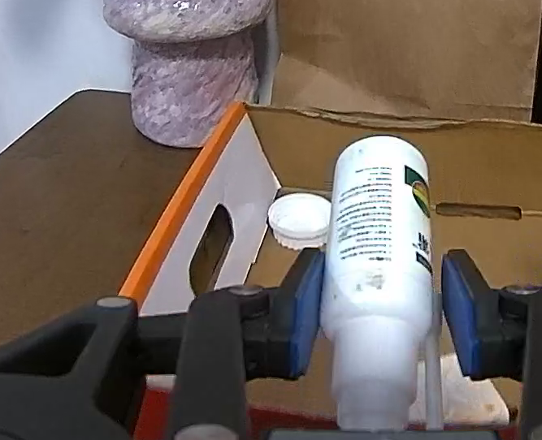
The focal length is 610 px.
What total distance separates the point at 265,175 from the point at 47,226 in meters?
0.16

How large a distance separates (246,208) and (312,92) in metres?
0.15

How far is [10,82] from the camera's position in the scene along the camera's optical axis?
0.67 metres

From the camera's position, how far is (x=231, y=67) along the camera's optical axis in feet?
1.54

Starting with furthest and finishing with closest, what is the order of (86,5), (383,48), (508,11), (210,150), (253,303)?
1. (86,5)
2. (383,48)
3. (508,11)
4. (210,150)
5. (253,303)

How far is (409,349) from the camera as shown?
5.20 inches

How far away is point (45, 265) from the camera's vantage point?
0.37 metres

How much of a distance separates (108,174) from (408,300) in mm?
364

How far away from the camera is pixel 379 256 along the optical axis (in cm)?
14.4

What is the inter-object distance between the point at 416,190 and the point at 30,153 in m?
0.41

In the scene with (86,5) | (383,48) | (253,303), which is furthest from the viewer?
(86,5)

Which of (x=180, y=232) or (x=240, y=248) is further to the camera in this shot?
(x=240, y=248)

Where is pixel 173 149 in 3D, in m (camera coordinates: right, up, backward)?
(-0.080, 0.055, -0.490)

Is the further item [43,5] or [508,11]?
[43,5]

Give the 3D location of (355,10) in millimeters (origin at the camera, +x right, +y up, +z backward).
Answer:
(61, 157, -433)

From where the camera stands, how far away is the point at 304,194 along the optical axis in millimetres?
397

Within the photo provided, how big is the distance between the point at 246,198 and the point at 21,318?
0.514 ft

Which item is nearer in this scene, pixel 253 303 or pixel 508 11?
pixel 253 303

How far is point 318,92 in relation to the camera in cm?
47.7

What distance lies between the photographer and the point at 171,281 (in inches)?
10.86

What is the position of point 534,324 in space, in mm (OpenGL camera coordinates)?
(41, -18, -90)

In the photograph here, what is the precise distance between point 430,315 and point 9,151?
45.0cm

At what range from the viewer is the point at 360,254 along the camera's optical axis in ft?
0.48
